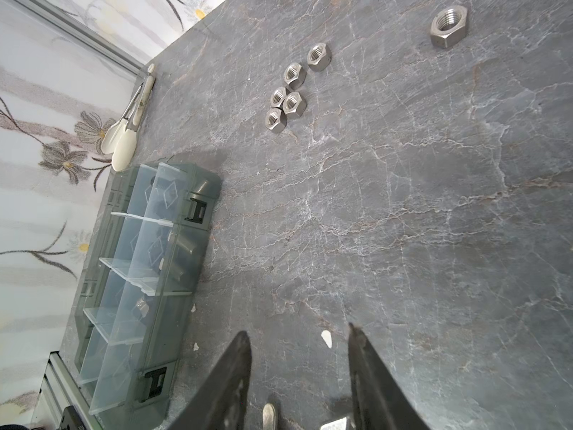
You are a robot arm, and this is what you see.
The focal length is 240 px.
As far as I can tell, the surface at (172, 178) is three hundred forty-one millimetres from the camera.
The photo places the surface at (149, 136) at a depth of five hundred thirty-eight millimetres.
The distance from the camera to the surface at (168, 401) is three hundred five millimetres.
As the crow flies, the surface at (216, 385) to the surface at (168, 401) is three hundred twelve millimetres.
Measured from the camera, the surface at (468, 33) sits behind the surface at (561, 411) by fifty-eight millimetres.
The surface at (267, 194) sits two hundred seventy-five millimetres from the camera.
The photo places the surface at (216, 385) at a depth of seventy millimetres.
